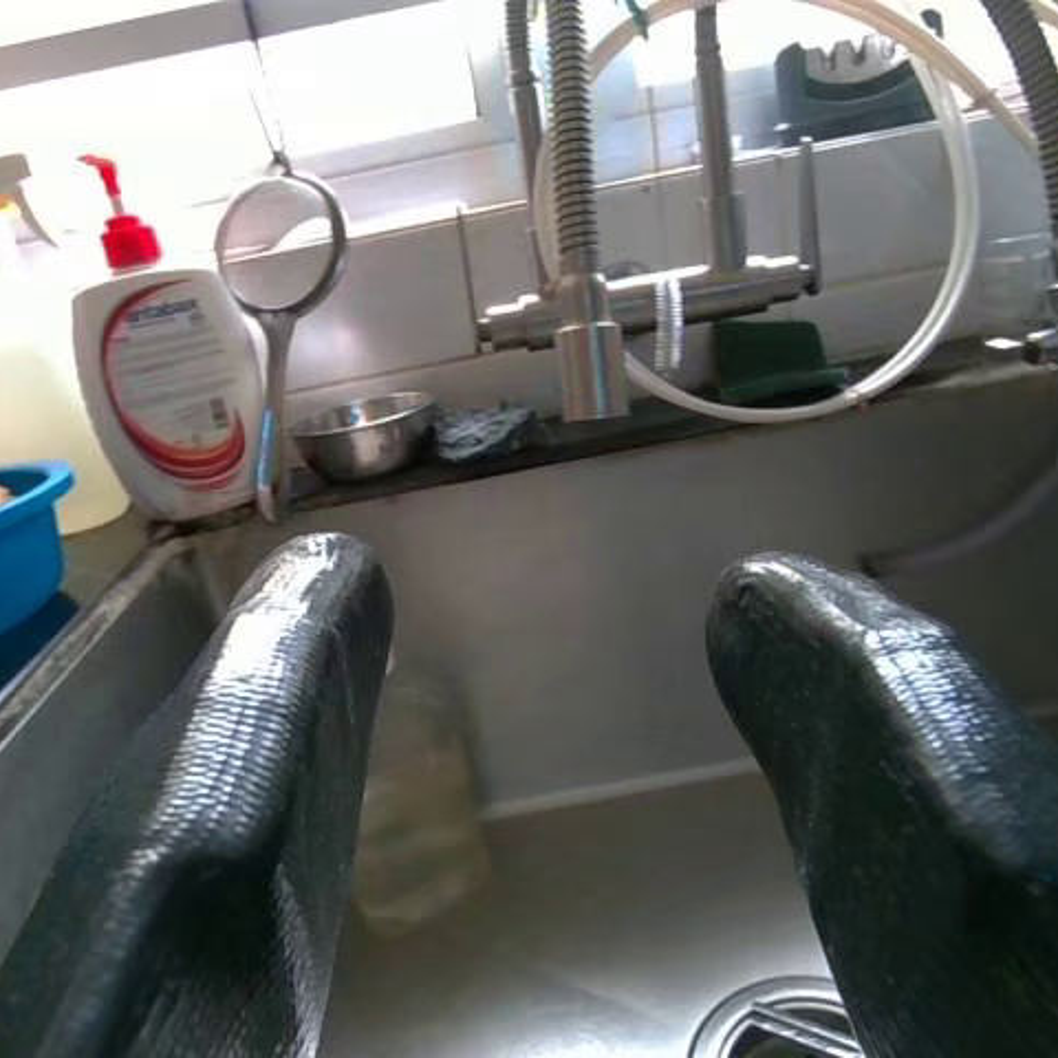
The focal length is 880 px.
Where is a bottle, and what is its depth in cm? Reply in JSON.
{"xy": [166, 342], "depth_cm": 46.7}
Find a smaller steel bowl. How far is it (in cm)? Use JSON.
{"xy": [366, 439], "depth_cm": 48.6}
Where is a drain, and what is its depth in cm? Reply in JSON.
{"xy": [783, 1015], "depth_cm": 40.6}
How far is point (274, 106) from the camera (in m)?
0.503
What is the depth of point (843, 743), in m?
0.072
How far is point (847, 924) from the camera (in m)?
0.072
